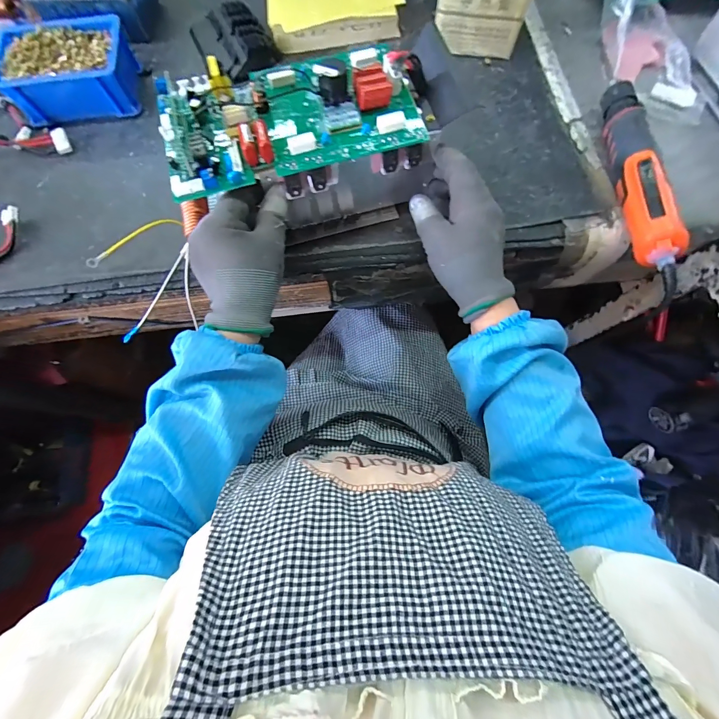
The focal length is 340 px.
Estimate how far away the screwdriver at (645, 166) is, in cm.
37.1
